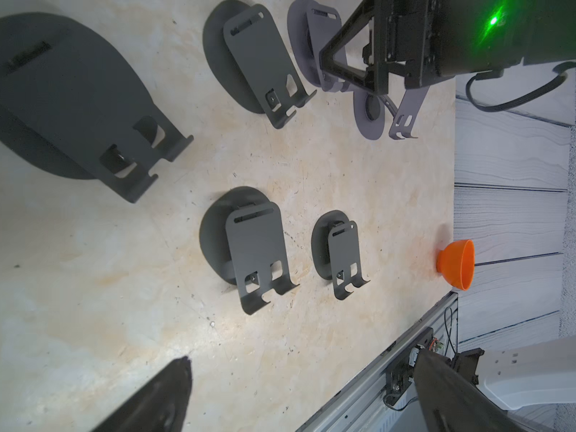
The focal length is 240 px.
How far is it, along the gripper's heading, from the fingertips to the dark stand at <57, 100> in centimeters? Tell me briefly. Answer: Close to 8.0 centimeters.
Relative to where the hand is now, is the dark stand at <57, 100> left or right? Answer in a sentence. Answer: I'd say left.
